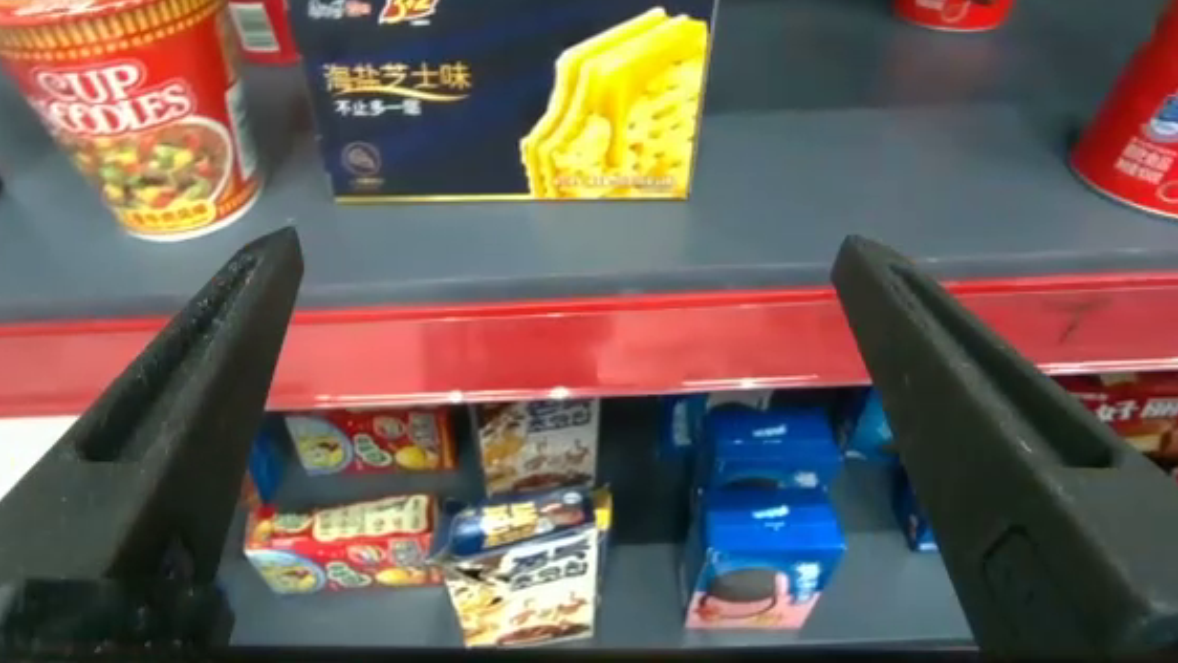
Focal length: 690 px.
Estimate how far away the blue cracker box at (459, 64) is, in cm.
26.4
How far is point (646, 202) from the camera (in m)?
0.303
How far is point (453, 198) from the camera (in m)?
0.305
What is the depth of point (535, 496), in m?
0.490
